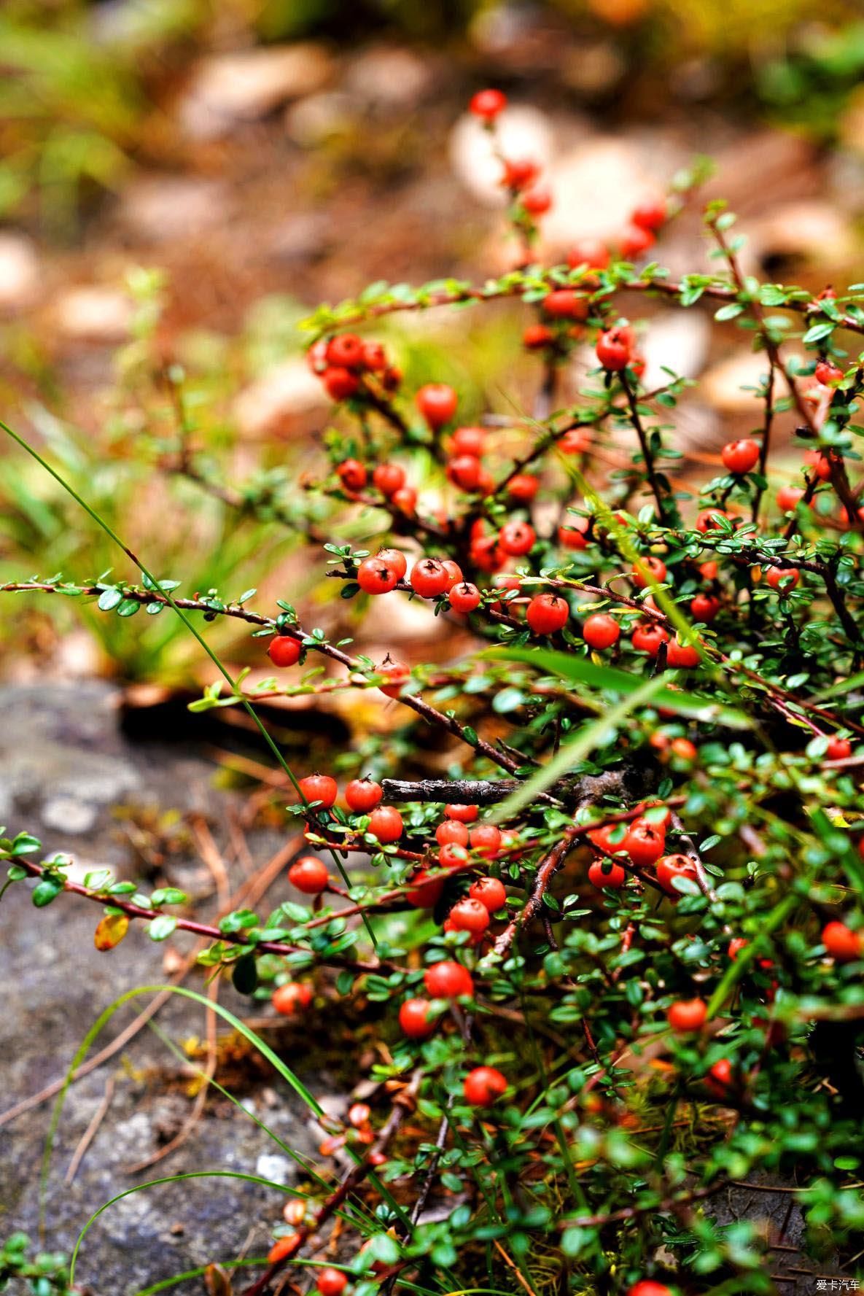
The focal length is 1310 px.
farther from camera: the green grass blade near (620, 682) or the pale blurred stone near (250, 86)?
pale blurred stone

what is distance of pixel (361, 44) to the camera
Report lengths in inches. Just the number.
24.6

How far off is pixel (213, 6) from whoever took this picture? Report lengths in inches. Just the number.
26.4

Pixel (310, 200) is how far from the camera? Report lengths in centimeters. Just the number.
57.4

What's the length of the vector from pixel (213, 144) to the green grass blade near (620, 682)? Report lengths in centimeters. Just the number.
48.7

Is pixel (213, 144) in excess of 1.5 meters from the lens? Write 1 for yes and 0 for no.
0

